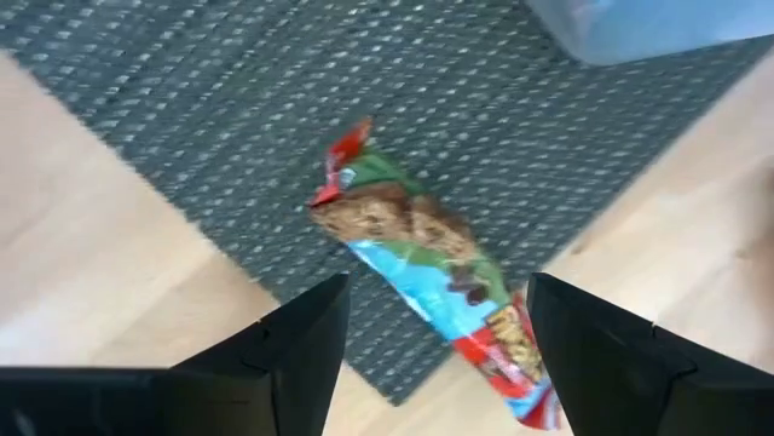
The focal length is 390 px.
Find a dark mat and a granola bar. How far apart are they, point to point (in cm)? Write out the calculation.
Dark mat: at (243, 110), depth ≈ 13.9 cm
Granola bar: at (429, 273), depth ≈ 13.5 cm
Offset in the image plane ≈ 8.7 cm
Depth offset = 13.9 - 13.5 = 0.4 cm
Total distance = √(offset in the image plane² + depth offset²) = √(8.7² + 0.4²) = 8.7 cm
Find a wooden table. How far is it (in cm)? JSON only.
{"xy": [73, 279], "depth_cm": 14.0}
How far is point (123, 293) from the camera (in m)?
0.143
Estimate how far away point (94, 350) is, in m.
0.145
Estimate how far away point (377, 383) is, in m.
0.160
